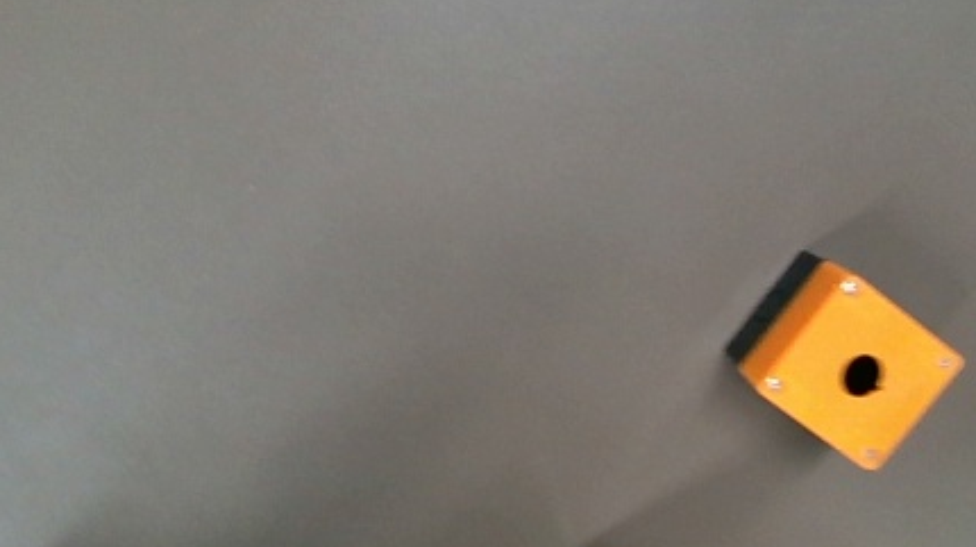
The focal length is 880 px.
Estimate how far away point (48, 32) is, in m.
0.40
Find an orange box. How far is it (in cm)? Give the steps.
Pixel: (831, 350)
Edges: (765, 300), (918, 421)
Apparent span = √((918 - 765)² + (421 - 300)²) = 195 px
Real span ≈ 9.6 cm
Depth = focal length × real span / apparent span = 880 × 9.6 / 195 = 43.3 cm
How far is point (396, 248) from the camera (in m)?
0.45
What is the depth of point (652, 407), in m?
0.48
